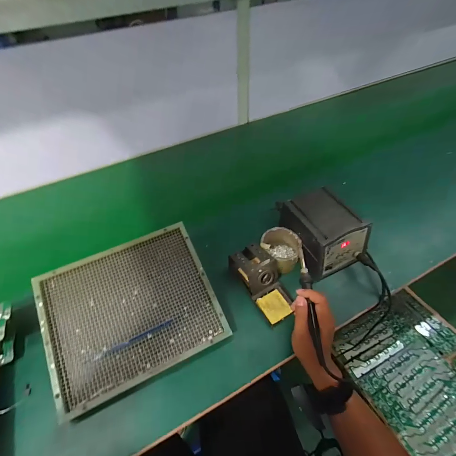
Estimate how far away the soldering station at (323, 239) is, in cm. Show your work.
Opposite edges: (302, 194), (348, 266)
Physical span ≈ 19.3 cm
Apparent span = sqrt((348 - 302)^2 + (266 - 194)^2) = 85 px
Focal length ≈ 250 px
Depth = focal length * physical span / apparent span = 250 * 19.3 / 85 = 56.8 cm
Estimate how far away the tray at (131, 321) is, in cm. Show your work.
Opposite edges: (45, 356), (209, 282)
Physical span ≈ 33.9 cm
Apparent span = sqrt((209 - 45)^2 + (356 - 282)^2) = 180 px
Depth = focal length * physical span / apparent span = 250 * 33.9 / 180 = 47.1 cm
